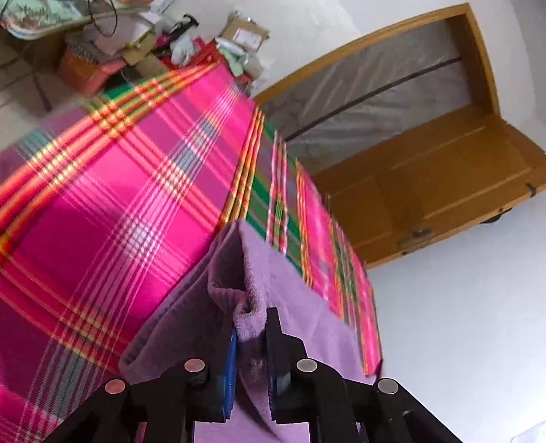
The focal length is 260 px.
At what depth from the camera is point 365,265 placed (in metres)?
1.189

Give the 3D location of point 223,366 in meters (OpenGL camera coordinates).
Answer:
(-0.015, -0.046, -0.073)

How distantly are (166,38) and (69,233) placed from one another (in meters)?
1.427

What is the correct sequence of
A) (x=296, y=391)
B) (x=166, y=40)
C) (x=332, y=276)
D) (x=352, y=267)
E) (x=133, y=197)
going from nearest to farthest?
(x=296, y=391) < (x=133, y=197) < (x=332, y=276) < (x=352, y=267) < (x=166, y=40)

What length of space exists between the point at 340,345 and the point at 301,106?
1716 millimetres

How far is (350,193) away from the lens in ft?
5.399

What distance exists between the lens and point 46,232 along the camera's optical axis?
3.74 inches

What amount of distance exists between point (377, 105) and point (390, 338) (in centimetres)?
152.2

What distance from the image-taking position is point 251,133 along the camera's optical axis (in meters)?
0.398

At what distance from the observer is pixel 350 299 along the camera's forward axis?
49.6 cm

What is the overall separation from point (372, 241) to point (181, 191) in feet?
3.997

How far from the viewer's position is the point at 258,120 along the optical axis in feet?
1.521

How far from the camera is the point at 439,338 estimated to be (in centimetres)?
95.4

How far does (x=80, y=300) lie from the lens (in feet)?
0.324

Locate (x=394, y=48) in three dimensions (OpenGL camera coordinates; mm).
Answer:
(833, 1184, -1336)

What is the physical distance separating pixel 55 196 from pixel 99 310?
0.068m

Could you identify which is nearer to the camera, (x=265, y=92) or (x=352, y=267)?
(x=352, y=267)

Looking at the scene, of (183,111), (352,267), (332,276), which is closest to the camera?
(183,111)

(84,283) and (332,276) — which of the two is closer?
(84,283)

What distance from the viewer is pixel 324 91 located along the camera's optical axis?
1605 millimetres

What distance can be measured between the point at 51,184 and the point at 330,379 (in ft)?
0.530

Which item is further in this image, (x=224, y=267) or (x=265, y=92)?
(x=265, y=92)

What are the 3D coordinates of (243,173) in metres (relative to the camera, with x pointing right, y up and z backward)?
(-0.035, 0.057, -0.309)
